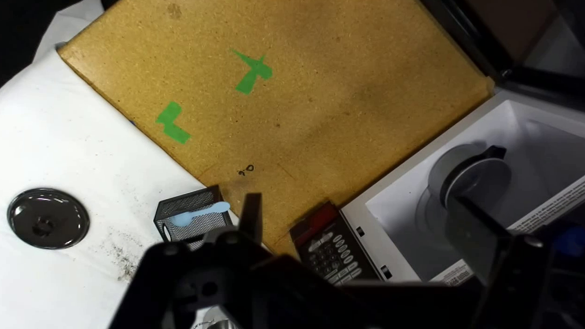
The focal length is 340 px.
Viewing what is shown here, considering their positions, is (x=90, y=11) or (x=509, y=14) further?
(x=90, y=11)

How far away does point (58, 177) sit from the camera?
0.570 m

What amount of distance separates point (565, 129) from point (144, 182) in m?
0.684

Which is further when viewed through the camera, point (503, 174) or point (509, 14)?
point (503, 174)

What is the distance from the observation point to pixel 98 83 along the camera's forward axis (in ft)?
1.713

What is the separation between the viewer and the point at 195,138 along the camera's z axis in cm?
58.8

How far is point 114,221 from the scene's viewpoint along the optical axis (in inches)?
24.50

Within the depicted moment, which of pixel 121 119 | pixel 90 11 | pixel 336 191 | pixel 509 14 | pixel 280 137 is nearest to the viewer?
pixel 509 14

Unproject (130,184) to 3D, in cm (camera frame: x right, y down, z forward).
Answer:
(-28.2, 3.5, 59.8)

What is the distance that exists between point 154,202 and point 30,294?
0.309m

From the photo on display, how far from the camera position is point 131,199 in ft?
2.002

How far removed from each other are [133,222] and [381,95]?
1.672ft

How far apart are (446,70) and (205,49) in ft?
1.392

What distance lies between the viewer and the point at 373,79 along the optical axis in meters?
0.603

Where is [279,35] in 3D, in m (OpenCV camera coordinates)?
(-0.021, -0.204, 0.542)

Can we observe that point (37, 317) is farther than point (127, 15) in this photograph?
Yes

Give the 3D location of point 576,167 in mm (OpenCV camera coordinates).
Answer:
(462, 5, 556)

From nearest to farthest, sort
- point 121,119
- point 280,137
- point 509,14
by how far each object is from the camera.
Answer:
point 509,14, point 121,119, point 280,137

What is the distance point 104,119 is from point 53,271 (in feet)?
1.072

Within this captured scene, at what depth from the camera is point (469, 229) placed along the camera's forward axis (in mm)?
141

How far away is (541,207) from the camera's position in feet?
1.353

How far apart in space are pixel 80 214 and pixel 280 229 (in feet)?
1.190

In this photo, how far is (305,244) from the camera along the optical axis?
61.6 cm
